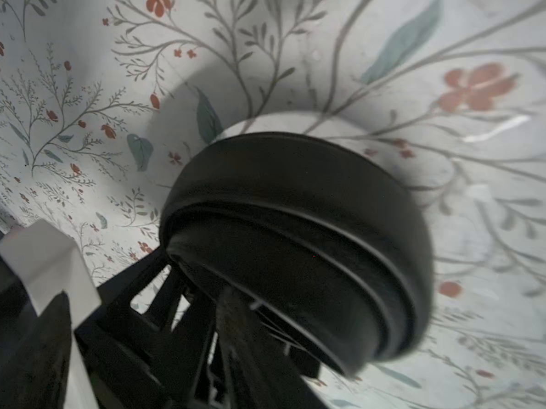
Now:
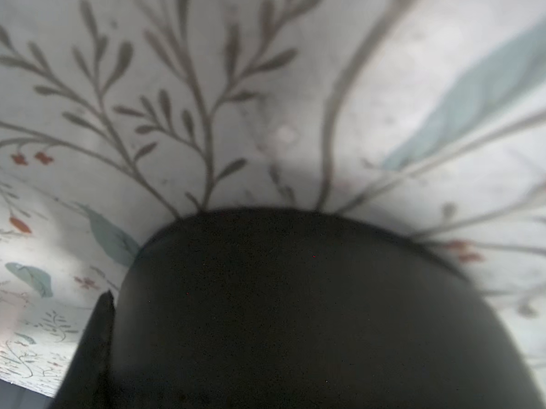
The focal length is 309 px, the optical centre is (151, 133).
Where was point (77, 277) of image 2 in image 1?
[170, 152]
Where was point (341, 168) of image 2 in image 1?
[340, 80]
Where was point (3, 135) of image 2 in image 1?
[177, 37]
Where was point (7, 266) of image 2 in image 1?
[127, 137]
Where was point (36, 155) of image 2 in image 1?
[188, 51]
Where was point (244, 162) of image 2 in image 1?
[293, 70]
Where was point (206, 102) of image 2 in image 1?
[282, 32]
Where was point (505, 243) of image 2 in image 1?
[423, 144]
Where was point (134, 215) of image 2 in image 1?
[226, 100]
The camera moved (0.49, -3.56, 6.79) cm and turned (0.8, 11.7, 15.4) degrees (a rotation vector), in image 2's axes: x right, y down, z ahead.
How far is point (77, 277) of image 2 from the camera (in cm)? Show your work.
In image 1: (170, 152)
Lens distortion: small, but non-square pixels can throw off triangulation
Depth by eye ~ 11.6 cm
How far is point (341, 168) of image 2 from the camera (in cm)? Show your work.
In image 1: (340, 80)
Lens distortion: small
Without the rotation = (340, 80) rotated by (-0.8, -11.7, -15.4) degrees = (245, 53)
Disparity in y = 53 - 168 = -115 px
Pixels from centre = 53 - 133 = -80 px
Depth = (focal length * move down - pixels from centre * move ahead) / disparity = (309 * (-3.56) - (-80) * 6.79) / (-115) = (-1100.04 - (-543.2)) / (-115) = -556.84 / (-115) = 4.8 cm
